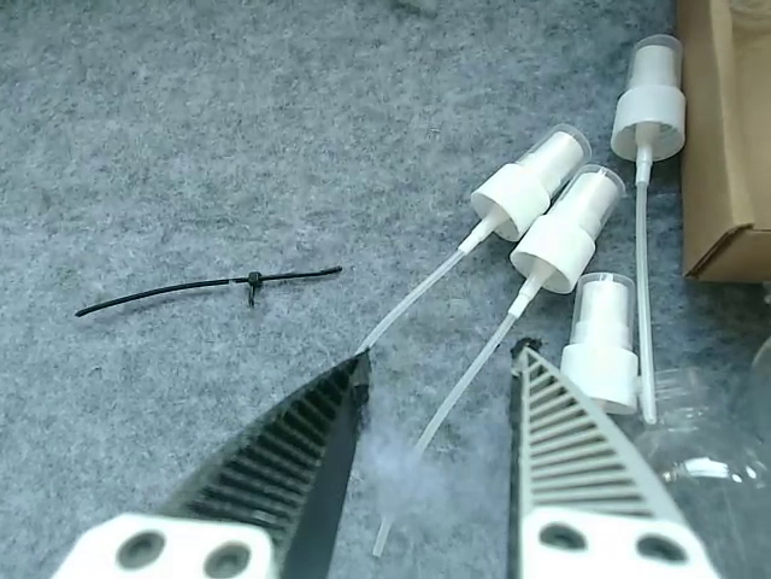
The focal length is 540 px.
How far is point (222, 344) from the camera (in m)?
0.209
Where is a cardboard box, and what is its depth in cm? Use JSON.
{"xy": [727, 48], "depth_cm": 15.9}
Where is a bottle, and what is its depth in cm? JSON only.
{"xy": [711, 463], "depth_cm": 13.8}
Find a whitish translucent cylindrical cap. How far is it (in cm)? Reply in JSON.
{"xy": [595, 189], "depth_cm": 18.2}
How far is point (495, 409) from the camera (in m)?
0.180
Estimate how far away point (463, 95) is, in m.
0.221
